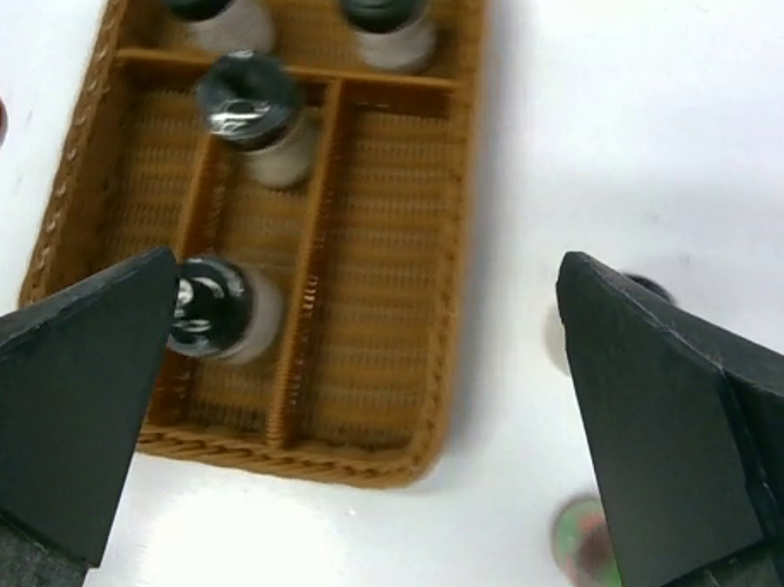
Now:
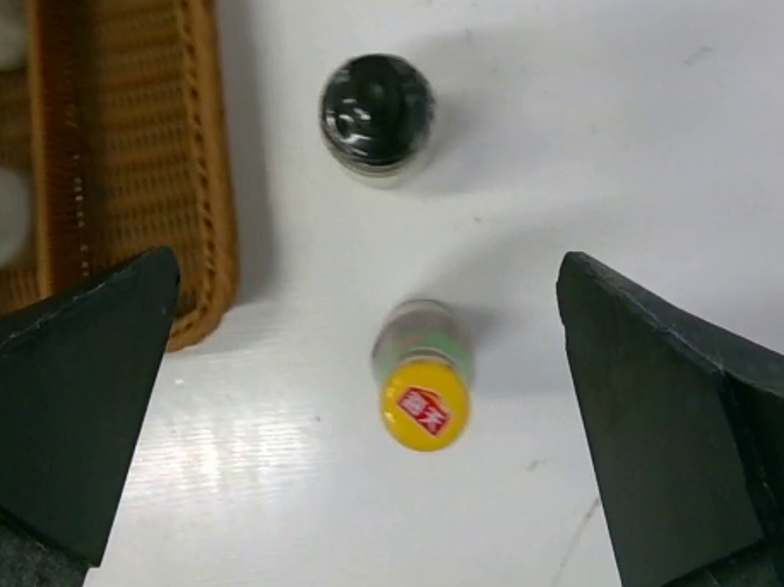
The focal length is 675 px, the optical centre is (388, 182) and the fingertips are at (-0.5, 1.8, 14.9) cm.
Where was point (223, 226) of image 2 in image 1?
[449, 384]
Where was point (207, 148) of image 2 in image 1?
[452, 308]
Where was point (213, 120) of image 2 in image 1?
[461, 285]
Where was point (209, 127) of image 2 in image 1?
[457, 289]
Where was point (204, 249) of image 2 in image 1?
[427, 398]
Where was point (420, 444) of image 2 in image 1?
out of view
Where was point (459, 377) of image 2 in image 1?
out of view
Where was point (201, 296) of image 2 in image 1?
[413, 442]
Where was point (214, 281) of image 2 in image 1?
[431, 434]
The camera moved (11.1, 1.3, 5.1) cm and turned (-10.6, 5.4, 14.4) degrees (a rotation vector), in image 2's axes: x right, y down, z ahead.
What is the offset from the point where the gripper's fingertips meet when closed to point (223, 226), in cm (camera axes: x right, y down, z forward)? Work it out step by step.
Match in image 1: (449, 384)
Lens distortion: small
Without the rotation = (449, 384) rotated by (10.6, -5.4, -14.4) degrees = (416, 241)
Shift in x = 416 − 223 = 193 px
Pixels from centre = 416 − 388 = 28 px
Depth = (focal length × move right − pixels from centre × move ahead) ÷ shift = (675 × 11.1 − 28 × 5.1) ÷ 193 = (7492.5 − 142.8) ÷ 193 = 7349.7 ÷ 193 = 38.1 cm
Right of the camera = (x − centre x) × depth ÷ focal length = (223 − 388) × 38.1 ÷ 675 = -9.3 cm
Down from the camera = (y − centre y) × depth ÷ focal length = (226 − 182) × 38.1 ÷ 675 = 2.5 cm
Offset = (right, down, depth) − fingertips = (-9.3, 2.5, 38.1) − (-0.5, 1.8, 14.9) = (-8.8, 0.7, 23.2) cm
Would the fingertips close on that exact spot? no
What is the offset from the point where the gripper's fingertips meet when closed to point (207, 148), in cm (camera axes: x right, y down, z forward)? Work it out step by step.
Match in image 1: (452, 308)
Lens distortion: small
Without the rotation = (452, 308) rotated by (10.6, -5.4, -14.4) degrees = (401, 171)
Shift in x = 401 − 207 = 194 px
Pixels from centre = 401 − 388 = 13 px
Depth = (focal length × move right − pixels from centre × move ahead) ÷ shift = (675 × 11.1 − 13 × 5.1) ÷ 194 = (7492.5 − 66.3) ÷ 194 = 7426.2 ÷ 194 = 38.3 cm
Right of the camera = (x − centre x) × depth ÷ focal length = (207 − 388) × 38.3 ÷ 675 = -10.3 cm
Down from the camera = (y − centre y) × depth ÷ focal length = (148 − 182) × 38.3 ÷ 675 = -1.9 cm
Offset = (right, down, depth) − fingertips = (-10.3, -1.9, 38.3) − (-0.5, 1.8, 14.9) = (-9.8, -3.7, 23.4) cm
Would the fingertips close on that exact spot? no
